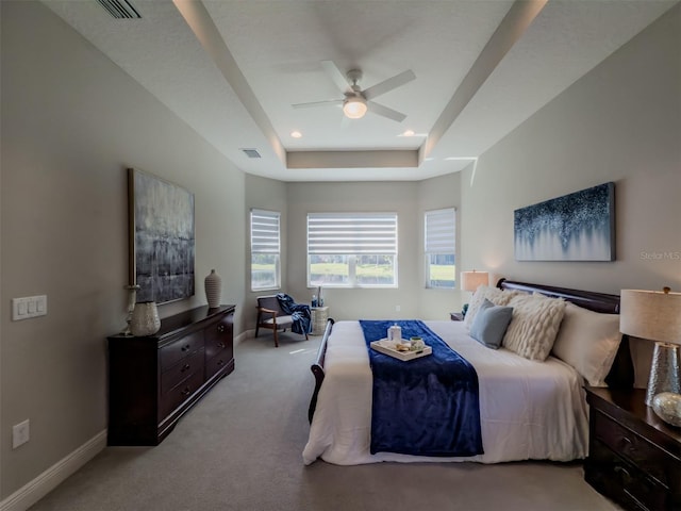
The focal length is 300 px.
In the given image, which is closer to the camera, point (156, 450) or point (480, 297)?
point (156, 450)

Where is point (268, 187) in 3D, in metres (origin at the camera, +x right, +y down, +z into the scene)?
(-1.36, -1.28, 5.73)

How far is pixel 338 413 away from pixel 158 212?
2.44m

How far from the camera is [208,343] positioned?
10.6 ft

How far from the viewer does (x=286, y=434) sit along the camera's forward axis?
2498 millimetres

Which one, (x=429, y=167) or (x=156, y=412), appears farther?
(x=429, y=167)

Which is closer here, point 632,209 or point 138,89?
point 632,209

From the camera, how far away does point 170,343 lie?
2.52 m

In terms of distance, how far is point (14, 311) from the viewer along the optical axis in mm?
1713

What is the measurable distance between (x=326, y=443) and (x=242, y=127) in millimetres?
3308

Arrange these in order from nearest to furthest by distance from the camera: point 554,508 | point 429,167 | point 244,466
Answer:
point 554,508, point 244,466, point 429,167

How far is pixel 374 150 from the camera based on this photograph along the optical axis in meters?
5.08

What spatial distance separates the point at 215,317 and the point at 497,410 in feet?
9.18

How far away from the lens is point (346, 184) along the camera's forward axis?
596 cm

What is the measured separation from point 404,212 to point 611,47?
3895mm

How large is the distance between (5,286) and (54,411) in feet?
2.89

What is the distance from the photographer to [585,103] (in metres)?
2.51

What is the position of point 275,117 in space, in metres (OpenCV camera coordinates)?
(-0.84, -1.76, 3.88)

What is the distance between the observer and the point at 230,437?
2.47m

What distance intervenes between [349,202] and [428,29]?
371 centimetres

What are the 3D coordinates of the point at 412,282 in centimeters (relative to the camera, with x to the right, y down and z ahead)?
(141, 53, 596)

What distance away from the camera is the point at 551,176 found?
2.97 meters

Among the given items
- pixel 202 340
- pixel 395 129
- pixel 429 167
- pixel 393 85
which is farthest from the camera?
pixel 429 167
